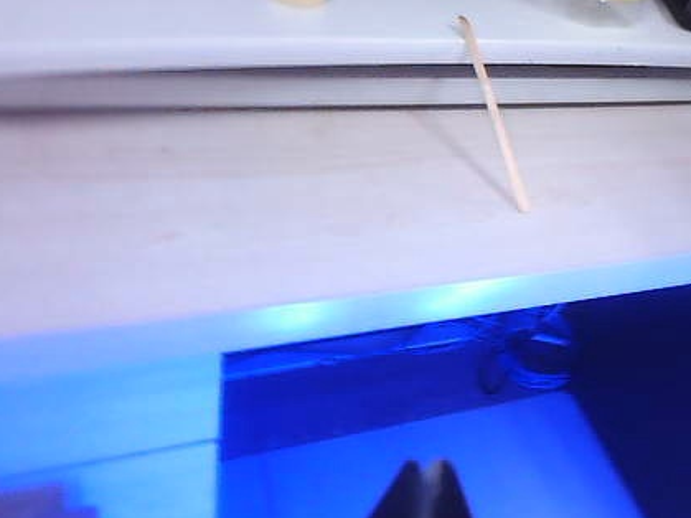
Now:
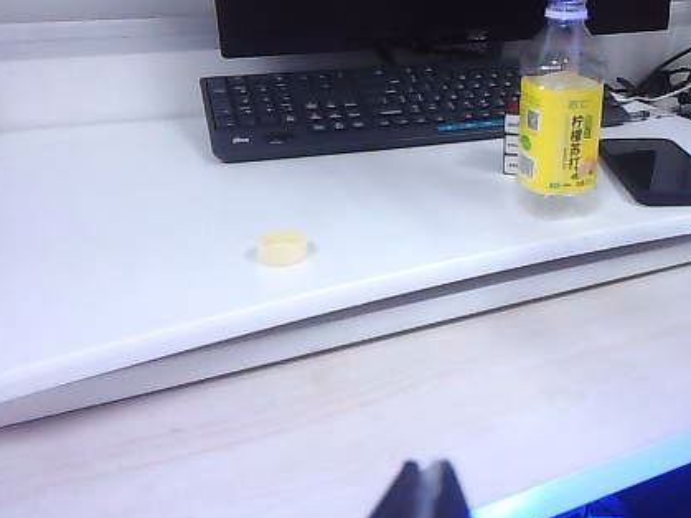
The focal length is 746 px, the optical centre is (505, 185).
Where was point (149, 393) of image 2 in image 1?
[141, 109]
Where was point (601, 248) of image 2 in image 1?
[632, 63]
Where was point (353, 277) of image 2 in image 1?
[372, 35]
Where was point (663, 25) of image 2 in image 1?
out of view
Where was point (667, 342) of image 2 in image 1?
[679, 170]
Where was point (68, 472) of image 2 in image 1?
[50, 167]
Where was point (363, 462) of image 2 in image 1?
[359, 218]
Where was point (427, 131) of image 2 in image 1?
out of view
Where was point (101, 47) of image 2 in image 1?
out of view
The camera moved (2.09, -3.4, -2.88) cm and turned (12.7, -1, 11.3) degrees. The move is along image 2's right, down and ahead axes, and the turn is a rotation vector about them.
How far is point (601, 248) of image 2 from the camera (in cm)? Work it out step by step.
Match in image 1: (632, 63)
Lens distortion: small
With the camera's turn undone = (632, 63) rotated by (-12.7, 1, -11.3) degrees = (633, 205)
Disparity in y = 205 - 248 = -43 px
Pixels from centre = 205 - 185 = 20 px
Depth = (focal length · move down - pixels from centre · move ahead) / disparity = (746 · (-3.4) - 20 · (-2.88)) / (-43) = (-2536.4 - (-57.6)) / (-43) = -2478.8 / (-43) = 57.6 cm
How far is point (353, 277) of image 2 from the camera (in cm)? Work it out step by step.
Match in image 1: (372, 35)
Lens distortion: small
With the camera's turn undone = (372, 35) rotated by (-12.7, 1, -11.3) degrees = (377, 228)
Disparity in y = 228 - 277 = -49 px
Pixels from centre = 228 - 185 = 43 px
Depth = (focal length · move down - pixels from centre · move ahead) / disparity = (746 · (-3.4) - 43 · (-2.88)) / (-49) = (-2536.4 - (-123.84)) / (-49) = -2412.56 / (-49) = 49.2 cm
